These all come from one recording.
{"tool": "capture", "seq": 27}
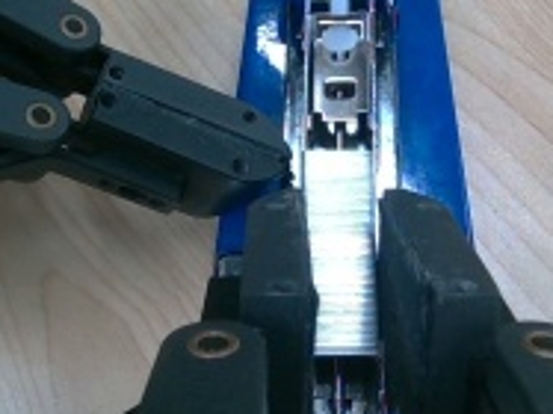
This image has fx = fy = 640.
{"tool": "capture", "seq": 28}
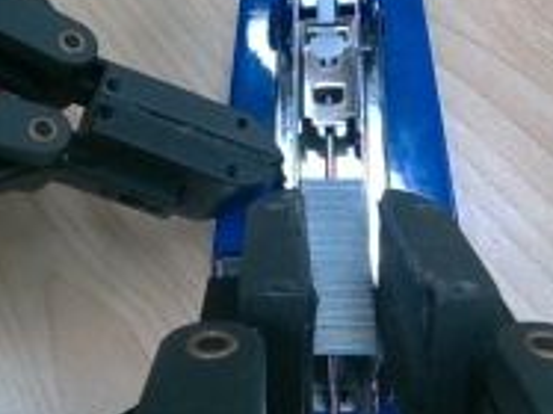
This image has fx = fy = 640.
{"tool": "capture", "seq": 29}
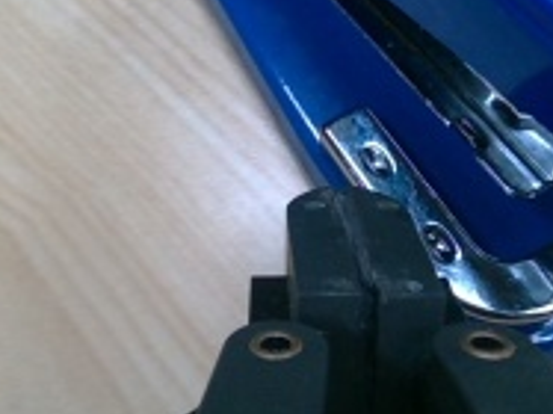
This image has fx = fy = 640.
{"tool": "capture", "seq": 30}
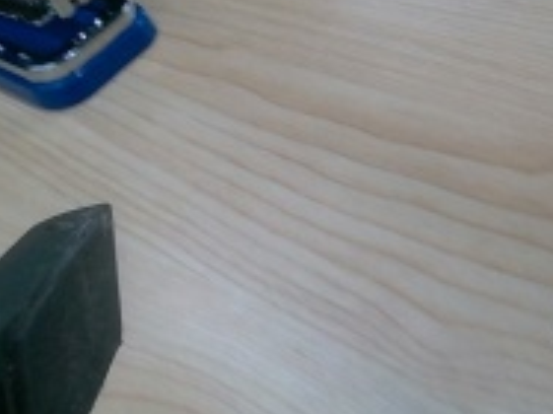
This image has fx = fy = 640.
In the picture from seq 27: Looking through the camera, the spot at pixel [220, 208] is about 0.123 meters away.
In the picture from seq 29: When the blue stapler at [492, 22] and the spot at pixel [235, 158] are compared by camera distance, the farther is the spot at pixel [235, 158].
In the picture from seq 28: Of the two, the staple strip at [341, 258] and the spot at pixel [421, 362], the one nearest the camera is the spot at pixel [421, 362].
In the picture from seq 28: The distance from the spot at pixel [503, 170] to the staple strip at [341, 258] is 0.077 meters.
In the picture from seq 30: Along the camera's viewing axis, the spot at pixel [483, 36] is 0.216 meters out.
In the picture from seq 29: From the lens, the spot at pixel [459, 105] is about 0.091 meters away.
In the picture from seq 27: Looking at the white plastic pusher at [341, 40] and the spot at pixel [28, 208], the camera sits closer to the white plastic pusher at [341, 40].
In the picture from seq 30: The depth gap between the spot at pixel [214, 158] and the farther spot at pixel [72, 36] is 0.032 meters.
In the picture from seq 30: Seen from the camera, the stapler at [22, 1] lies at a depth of 0.247 meters.
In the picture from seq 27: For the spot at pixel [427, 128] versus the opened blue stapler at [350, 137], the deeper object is the spot at pixel [427, 128].
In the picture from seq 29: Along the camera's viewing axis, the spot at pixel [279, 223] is 0.120 meters out.
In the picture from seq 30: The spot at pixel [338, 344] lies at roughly 0.155 meters from the camera.
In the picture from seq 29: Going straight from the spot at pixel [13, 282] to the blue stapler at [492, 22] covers 0.096 meters.
